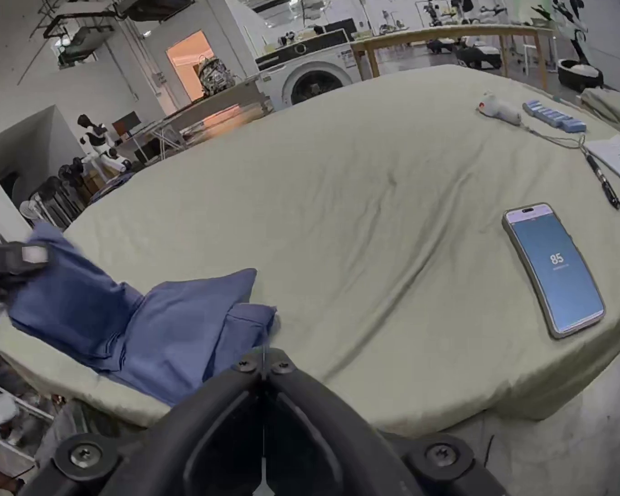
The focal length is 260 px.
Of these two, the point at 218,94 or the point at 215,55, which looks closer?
the point at 218,94

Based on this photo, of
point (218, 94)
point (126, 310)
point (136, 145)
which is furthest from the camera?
point (136, 145)

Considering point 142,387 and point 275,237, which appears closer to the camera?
point 142,387

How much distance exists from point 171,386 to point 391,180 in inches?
15.26

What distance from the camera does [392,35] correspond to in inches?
46.58

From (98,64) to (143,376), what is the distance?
23.735 ft

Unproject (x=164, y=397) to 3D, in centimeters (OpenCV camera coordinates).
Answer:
(-14.3, 16.0, 21.0)

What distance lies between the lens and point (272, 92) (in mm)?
1413

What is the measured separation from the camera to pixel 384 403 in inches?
6.76

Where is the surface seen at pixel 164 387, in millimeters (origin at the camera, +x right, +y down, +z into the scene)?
(-140, 145, 207)

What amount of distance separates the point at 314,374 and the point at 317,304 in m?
0.07

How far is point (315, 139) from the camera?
1.953 ft

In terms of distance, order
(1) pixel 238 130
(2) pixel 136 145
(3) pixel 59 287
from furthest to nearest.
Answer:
(2) pixel 136 145
(1) pixel 238 130
(3) pixel 59 287

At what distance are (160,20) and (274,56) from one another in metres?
5.84

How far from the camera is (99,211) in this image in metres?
0.86

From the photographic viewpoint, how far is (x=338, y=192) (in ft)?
1.29

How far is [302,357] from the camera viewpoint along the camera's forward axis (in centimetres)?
22.2

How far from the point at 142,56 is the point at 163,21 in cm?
107.7

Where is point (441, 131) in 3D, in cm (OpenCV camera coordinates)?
(26.6, -21.9, 43.5)

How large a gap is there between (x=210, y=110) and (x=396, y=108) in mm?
1464

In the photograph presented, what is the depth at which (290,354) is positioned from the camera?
0.746 feet

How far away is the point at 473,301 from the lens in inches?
7.94

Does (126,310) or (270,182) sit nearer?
(126,310)
